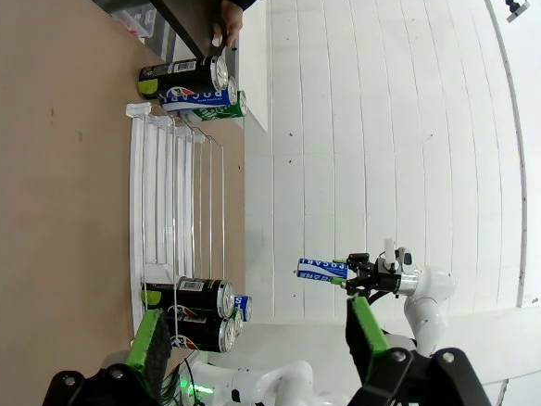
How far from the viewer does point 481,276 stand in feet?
6.285

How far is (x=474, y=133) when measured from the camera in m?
1.986

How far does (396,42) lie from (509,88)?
3.057 ft

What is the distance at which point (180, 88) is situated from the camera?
0.478 m

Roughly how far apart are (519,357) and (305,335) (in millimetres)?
1605

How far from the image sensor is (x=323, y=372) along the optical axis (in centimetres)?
201.6

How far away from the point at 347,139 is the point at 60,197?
6.515 feet

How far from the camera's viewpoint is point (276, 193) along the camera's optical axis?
2181mm

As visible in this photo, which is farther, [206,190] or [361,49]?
[361,49]

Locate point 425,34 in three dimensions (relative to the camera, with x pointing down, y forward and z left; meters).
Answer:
(-1.208, 2.027, -1.117)

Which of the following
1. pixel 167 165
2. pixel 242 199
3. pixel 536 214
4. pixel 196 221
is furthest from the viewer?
pixel 536 214

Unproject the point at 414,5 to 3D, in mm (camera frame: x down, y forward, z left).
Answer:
(-1467, 2031, -1072)

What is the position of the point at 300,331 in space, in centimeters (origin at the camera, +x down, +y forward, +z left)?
(83.3, 207.4, -19.7)

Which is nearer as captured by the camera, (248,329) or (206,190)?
(206,190)

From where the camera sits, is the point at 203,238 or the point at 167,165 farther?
the point at 203,238

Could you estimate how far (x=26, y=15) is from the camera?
0.793 ft

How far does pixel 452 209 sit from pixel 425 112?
2.180 ft

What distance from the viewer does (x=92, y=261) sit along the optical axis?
384mm

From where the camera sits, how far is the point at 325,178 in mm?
2142

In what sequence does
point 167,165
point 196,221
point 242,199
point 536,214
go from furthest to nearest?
point 536,214 → point 242,199 → point 196,221 → point 167,165

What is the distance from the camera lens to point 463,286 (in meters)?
1.932

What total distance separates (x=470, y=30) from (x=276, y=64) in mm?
1512

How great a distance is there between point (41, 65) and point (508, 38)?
2.885m
